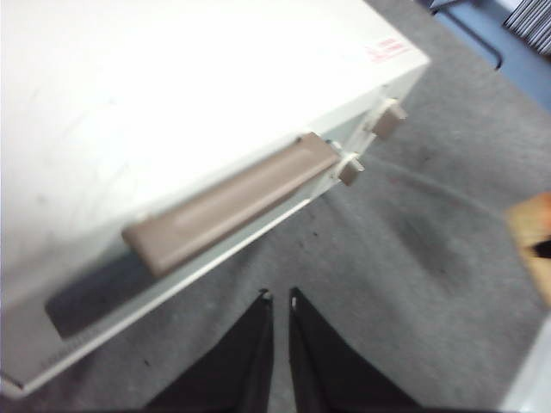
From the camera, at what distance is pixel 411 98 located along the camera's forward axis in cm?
65.8

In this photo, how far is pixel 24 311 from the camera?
0.177 meters

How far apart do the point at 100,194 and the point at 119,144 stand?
0.094 feet

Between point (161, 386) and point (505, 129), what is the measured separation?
2.241 feet

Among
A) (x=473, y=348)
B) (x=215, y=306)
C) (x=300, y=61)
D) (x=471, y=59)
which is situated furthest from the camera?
(x=471, y=59)

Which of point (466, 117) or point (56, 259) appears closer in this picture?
point (56, 259)

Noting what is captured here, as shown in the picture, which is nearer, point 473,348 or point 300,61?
point 300,61

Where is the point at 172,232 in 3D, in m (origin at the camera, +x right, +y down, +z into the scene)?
(-0.052, 0.012, 0.186)

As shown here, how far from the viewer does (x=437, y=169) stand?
1.899 ft

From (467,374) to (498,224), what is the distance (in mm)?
235

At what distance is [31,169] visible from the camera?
16.7cm

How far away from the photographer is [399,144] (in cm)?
58.3

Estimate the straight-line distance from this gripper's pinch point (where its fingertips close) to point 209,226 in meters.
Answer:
0.081

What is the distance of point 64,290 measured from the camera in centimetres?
18.8

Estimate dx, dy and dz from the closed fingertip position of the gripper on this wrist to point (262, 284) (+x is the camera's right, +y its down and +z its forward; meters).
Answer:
(-0.021, 0.049, 0.273)

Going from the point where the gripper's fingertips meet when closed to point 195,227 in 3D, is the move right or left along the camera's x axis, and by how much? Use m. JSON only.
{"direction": "left", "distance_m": 0.044}

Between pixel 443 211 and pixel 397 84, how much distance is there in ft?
0.912

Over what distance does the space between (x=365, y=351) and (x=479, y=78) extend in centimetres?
62.3

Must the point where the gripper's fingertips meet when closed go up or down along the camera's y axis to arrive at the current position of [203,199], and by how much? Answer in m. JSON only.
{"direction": "up", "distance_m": 0.034}

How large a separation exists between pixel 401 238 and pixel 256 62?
31.8 centimetres

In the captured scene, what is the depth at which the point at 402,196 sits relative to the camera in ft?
1.729

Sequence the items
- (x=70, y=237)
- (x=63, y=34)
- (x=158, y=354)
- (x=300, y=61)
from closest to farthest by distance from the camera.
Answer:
(x=70, y=237), (x=63, y=34), (x=300, y=61), (x=158, y=354)

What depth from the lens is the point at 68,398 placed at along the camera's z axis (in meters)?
0.297

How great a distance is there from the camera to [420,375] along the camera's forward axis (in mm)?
398

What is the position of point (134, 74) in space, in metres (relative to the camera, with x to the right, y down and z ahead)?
(-0.079, -0.071, 0.211)

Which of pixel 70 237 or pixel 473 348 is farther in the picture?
pixel 473 348

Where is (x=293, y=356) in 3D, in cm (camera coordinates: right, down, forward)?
(0.3, 4.0, 10.4)
